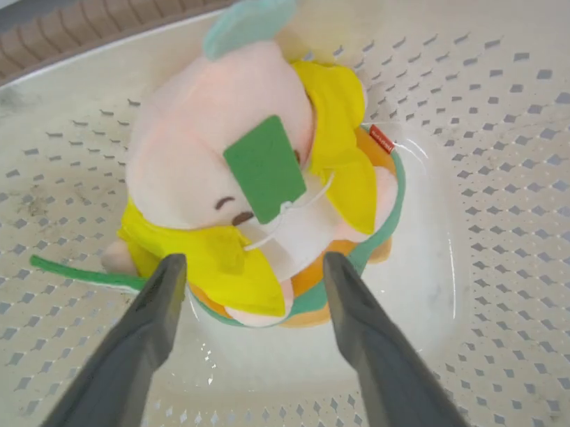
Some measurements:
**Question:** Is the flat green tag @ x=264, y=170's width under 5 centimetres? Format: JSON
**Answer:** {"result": true}

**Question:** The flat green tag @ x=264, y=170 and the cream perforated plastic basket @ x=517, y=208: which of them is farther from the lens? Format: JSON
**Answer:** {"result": "cream perforated plastic basket"}

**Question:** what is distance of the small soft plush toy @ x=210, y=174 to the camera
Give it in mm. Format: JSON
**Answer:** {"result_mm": 109}

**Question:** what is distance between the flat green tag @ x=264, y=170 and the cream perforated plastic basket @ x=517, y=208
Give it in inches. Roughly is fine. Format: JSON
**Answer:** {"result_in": 6}

